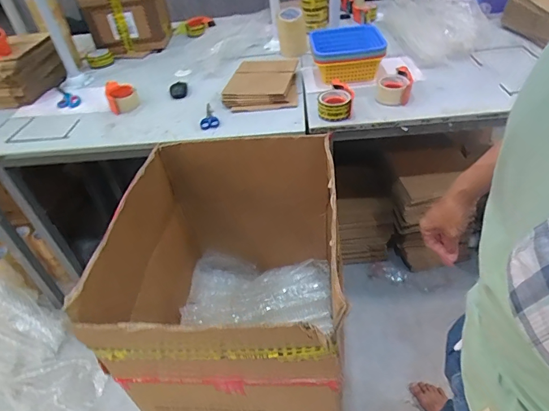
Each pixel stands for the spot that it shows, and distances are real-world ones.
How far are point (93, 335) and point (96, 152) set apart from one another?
0.611 meters

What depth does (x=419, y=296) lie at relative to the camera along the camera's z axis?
4.860 ft

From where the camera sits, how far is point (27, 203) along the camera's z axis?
1.325 metres

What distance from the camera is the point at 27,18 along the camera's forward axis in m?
1.515

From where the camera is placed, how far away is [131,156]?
115.0cm

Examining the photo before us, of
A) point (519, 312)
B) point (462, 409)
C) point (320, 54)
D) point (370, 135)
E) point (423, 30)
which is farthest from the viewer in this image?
point (423, 30)

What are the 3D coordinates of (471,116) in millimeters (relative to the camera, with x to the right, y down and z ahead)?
(530, -241, 1038)

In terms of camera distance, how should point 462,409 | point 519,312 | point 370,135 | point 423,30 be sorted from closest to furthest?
point 519,312 < point 462,409 < point 370,135 < point 423,30

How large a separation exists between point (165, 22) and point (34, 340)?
5.071 ft

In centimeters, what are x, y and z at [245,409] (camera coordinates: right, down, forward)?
(-6.8, 46.8, 88.4)

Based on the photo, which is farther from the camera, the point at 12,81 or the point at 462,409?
the point at 12,81

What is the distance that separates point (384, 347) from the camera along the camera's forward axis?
136.7 cm

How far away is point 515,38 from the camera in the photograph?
51.91 inches

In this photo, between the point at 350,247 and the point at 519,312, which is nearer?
the point at 519,312

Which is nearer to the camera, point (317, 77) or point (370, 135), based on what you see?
point (370, 135)

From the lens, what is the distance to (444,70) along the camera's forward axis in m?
1.275

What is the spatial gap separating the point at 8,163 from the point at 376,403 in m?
1.325

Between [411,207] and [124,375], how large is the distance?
3.185 ft

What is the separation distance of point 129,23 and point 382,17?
108.2 centimetres

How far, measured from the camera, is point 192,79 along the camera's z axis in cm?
138.7

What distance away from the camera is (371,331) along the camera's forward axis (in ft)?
4.673

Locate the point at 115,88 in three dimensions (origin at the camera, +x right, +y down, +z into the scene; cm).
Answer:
(-52.7, -38.6, 127.2)

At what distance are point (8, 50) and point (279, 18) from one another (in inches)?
37.19
